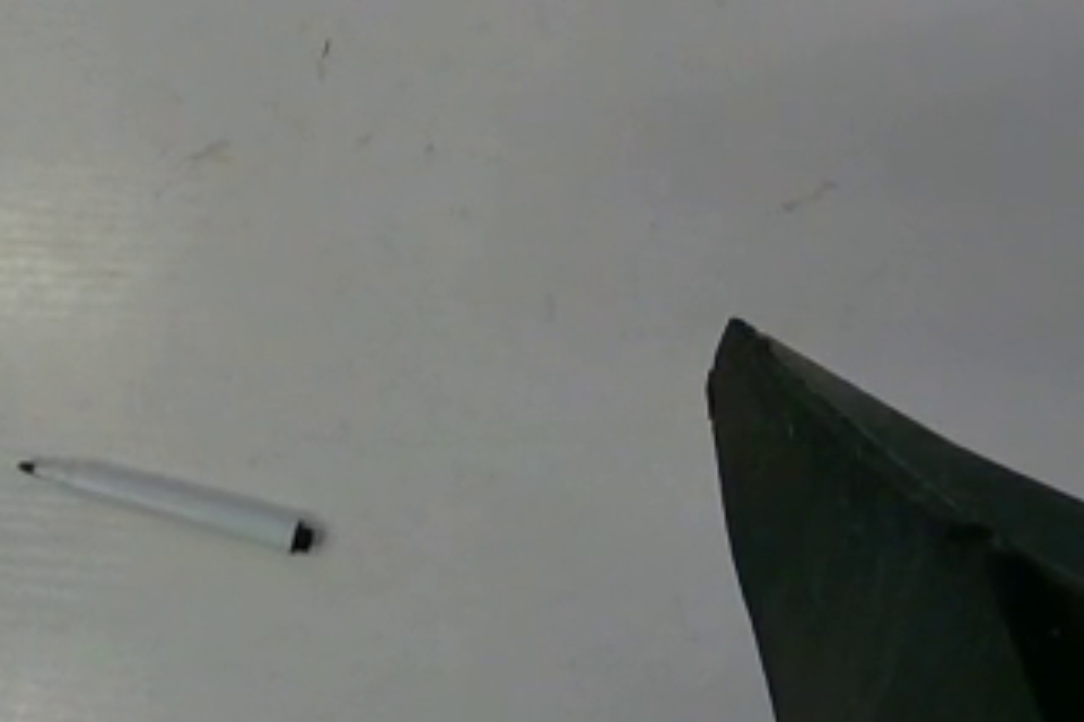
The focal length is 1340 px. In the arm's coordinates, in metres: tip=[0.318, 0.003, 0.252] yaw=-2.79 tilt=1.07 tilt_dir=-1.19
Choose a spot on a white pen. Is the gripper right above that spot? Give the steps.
White pen: at (221, 510)
Spot straight below the gripper: (412, 418)
Gap right in the picture ~ -0.056 m
Gap up in the picture ~ -0.026 m
Picture right, in the arm's axes = (cos(yaw), sin(yaw)) = (cos(-2.79), sin(-2.79)) = (-0.939, -0.344)
Picture up, in the arm's axes = (-sin(yaw), cos(yaw)) = (0.344, -0.939)
Move = gap right * picture right + gap up * picture up = -0.056 * (-0.939, -0.344) + (-0.026) * (0.344, -0.939) = (0.044, 0.044) m
Goal = tip + move = (0.318, 0.003) + (0.044, 0.044) = (0.362, 0.047) m
Length of the move = sqrt(0.044**2 + 0.044**2) = 0.062 m
Lined up (within 0.02 m)? 0.062 >= 0.02, so no
